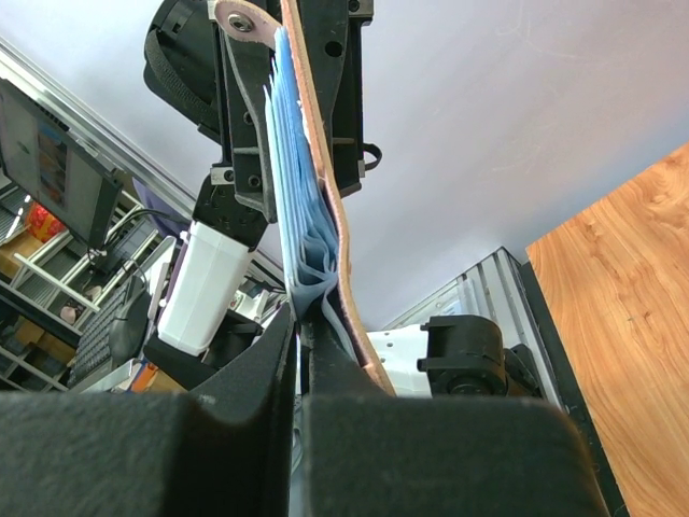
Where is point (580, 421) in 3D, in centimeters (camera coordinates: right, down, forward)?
(23.4, 16.2, 47.1)

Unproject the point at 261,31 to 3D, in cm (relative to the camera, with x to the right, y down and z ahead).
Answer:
(-3.4, -9.3, 18.7)

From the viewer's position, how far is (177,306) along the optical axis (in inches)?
16.90

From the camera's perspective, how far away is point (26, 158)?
0.645 m

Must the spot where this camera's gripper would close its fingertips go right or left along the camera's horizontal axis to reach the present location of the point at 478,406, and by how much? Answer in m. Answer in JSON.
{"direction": "right", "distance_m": 0.023}

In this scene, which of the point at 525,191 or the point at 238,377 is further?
the point at 525,191

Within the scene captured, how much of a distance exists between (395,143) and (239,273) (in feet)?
1.157

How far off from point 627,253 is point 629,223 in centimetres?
5.0

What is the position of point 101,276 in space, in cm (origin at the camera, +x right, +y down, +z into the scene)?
(-219.9, 16.0, 406.7)

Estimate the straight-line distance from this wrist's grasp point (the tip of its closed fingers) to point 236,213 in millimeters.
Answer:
220

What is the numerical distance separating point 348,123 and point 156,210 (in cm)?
58.2

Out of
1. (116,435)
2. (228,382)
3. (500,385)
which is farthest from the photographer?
(500,385)

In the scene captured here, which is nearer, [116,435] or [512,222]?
[116,435]

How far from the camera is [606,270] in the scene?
0.550 metres

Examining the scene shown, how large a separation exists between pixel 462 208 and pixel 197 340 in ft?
1.440

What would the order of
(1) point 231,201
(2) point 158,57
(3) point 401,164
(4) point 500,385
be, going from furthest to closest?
(3) point 401,164, (4) point 500,385, (1) point 231,201, (2) point 158,57

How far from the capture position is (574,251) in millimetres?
610

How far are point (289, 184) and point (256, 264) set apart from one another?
0.657 meters

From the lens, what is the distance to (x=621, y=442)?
41.3cm

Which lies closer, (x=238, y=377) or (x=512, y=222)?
(x=238, y=377)

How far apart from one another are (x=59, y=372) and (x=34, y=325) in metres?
0.474

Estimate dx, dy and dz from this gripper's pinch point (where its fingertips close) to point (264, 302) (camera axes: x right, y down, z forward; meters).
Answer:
(-0.132, 0.060, 0.680)

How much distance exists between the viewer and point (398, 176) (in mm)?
686

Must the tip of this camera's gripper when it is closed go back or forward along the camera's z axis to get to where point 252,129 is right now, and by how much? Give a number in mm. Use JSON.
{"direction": "forward", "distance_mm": 69}

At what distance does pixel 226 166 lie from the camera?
0.237m

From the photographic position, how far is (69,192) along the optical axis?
25.71 inches

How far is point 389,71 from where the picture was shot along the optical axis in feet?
1.989
